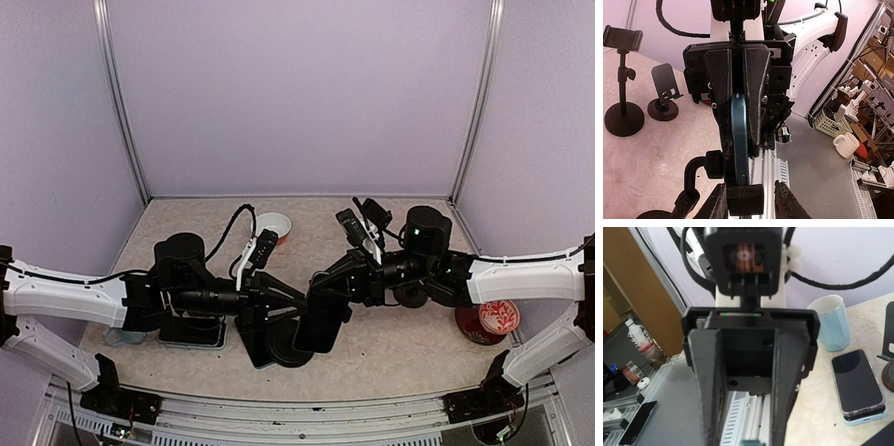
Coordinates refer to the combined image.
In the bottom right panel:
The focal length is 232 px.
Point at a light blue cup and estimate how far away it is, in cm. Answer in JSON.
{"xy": [833, 322], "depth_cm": 46.5}
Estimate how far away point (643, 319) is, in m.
1.536
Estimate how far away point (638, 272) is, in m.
1.372
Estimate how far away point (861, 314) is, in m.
0.588
